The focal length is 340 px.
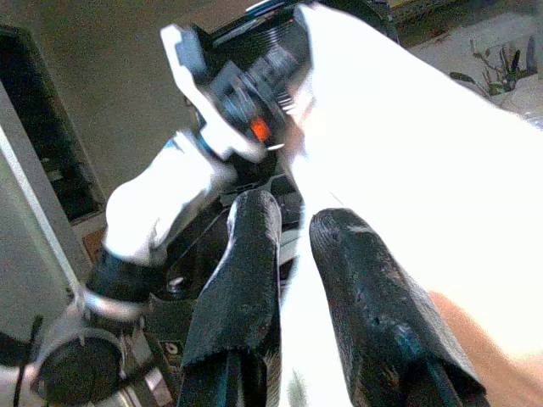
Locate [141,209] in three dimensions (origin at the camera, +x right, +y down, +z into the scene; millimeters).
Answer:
(-111, 10, 300)

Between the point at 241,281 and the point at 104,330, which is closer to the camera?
the point at 241,281

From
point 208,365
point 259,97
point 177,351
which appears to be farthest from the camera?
point 177,351

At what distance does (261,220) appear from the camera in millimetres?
86

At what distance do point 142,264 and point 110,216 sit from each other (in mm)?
51

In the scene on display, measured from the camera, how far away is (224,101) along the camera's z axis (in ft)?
0.888

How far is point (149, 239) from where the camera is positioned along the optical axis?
305 millimetres

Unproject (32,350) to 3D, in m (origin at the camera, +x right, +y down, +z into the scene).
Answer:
(-0.203, 0.133, 0.298)

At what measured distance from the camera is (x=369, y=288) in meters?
0.063

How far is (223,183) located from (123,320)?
15.2 centimetres

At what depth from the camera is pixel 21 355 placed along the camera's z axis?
0.301 meters

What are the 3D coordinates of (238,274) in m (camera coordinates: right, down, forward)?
(-0.006, 0.015, 0.067)

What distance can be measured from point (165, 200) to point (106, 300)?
102mm

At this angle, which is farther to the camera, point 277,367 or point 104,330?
point 104,330

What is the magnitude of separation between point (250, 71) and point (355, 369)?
0.247 m

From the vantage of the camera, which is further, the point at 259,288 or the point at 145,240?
the point at 145,240

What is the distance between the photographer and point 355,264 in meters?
0.068

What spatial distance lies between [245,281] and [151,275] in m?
0.278

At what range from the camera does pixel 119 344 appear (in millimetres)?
309

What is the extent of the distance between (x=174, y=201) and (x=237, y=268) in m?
0.247

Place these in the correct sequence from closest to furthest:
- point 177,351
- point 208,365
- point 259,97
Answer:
point 208,365 < point 259,97 < point 177,351

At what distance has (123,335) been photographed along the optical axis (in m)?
0.314

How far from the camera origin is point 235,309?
2.37 inches
